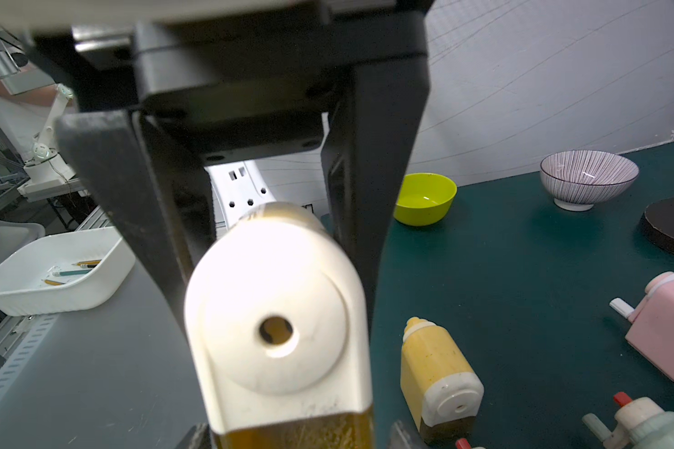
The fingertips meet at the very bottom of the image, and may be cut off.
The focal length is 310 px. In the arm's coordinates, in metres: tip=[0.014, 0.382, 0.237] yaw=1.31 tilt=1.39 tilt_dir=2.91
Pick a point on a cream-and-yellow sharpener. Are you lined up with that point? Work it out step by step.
Cream-and-yellow sharpener: at (276, 300)
Going straight down, the gripper lands at: (297, 441)
Offset right in the image: about 0.004 m
Offset up in the image: about 0.005 m
Image right, in the arm's axes = (cos(yaw), sin(yaw)) = (cos(1.31), sin(1.31)) = (0.258, 0.966)
Image up, in the arm's axes = (-sin(yaw), cos(yaw)) = (-0.966, 0.258)
Move = offset right * image right + offset up * image up = 0.004 * (0.258, 0.966) + 0.005 * (-0.966, 0.258) = (-0.004, 0.005) m
Target = tip + move = (0.014, 0.382) + (-0.004, 0.005) = (0.010, 0.387) m
Distance to move = sqrt((-0.004)^2 + 0.005^2) = 0.006 m
Lined up (within 0.02 m)? 0.006 < 0.02, so yes
